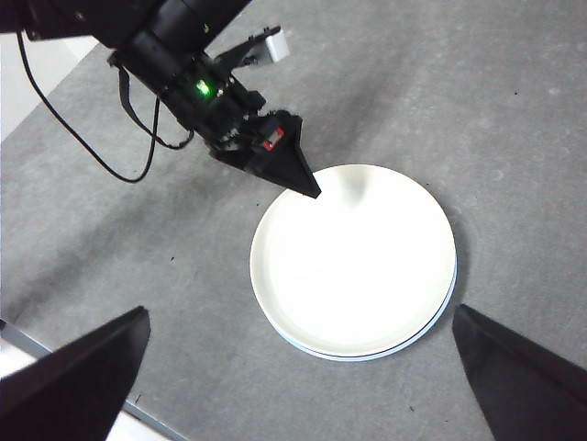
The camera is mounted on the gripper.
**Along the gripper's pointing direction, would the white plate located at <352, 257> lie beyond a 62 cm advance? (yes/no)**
no

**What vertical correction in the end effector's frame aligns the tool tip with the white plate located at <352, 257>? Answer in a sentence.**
The up/down offset of the white plate located at <352, 257> from the tool axis, in the end effector's frame, is 12.5 cm down.

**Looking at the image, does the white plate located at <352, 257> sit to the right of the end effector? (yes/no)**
yes

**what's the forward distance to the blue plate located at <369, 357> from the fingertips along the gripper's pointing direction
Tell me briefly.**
Around 19.6 cm forward.

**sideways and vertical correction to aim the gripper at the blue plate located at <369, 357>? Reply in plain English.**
6.0 cm to the right and 17.8 cm down to line up with the blue plate located at <369, 357>.

